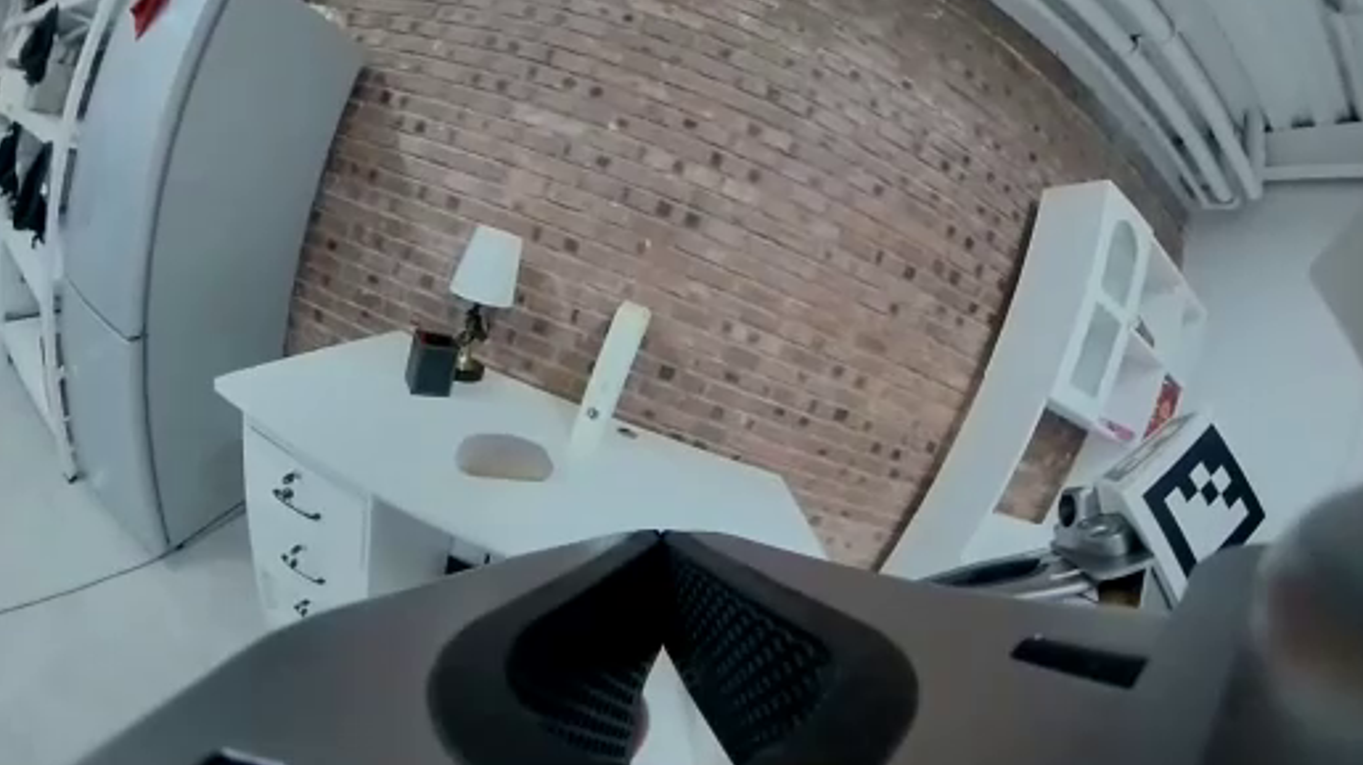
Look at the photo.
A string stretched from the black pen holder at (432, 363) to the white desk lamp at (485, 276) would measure 23.8 centimeters.
